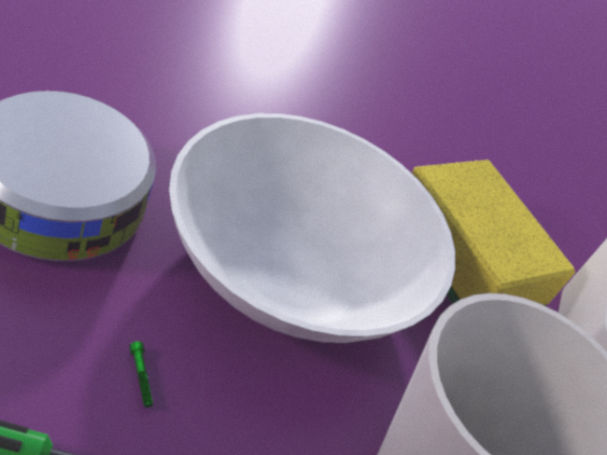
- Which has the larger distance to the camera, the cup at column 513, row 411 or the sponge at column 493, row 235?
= sponge
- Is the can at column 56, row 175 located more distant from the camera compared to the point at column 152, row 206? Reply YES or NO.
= NO
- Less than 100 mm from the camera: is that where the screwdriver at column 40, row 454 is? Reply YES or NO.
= NO
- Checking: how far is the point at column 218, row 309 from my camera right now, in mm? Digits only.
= 381
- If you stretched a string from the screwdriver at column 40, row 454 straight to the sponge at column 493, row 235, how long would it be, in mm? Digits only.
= 247
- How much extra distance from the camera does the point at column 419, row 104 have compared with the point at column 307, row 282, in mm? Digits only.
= 153
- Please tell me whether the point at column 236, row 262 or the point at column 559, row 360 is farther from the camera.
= point at column 236, row 262
